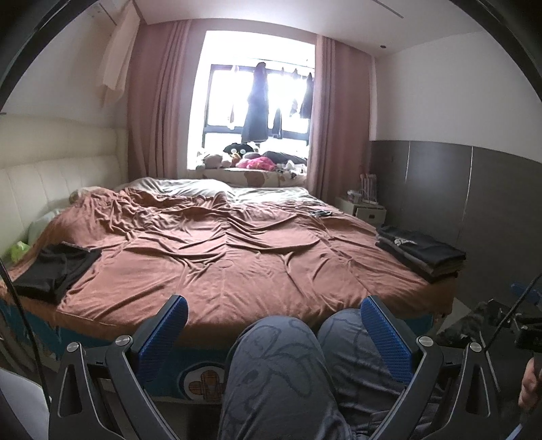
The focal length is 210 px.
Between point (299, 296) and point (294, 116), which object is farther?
point (294, 116)

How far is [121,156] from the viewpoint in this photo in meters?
1.47

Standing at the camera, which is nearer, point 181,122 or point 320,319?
point 320,319

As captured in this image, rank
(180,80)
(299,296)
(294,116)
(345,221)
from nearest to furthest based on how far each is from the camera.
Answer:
(299,296) < (345,221) < (180,80) < (294,116)

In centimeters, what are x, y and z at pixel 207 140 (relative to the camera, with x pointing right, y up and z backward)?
(-82.7, 119.5, -240.4)

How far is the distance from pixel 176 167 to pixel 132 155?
47.8 centimetres

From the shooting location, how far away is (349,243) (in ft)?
2.75

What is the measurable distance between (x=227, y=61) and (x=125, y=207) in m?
2.32

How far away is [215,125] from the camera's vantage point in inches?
91.29

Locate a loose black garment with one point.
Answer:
[56, 267]

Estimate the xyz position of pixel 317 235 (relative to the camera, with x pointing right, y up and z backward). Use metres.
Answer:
(0.195, -0.007, -0.897)

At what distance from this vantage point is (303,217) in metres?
1.09

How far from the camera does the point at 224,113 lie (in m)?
2.28

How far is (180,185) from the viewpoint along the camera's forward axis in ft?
4.74

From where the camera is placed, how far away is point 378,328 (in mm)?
92

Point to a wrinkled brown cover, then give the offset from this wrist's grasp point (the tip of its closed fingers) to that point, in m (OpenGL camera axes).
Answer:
(237, 256), offset (-0.108, -0.036, -0.518)

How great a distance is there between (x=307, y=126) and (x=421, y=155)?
5.198 feet

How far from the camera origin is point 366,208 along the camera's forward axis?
1801 mm

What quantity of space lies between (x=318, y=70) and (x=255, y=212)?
1775 mm
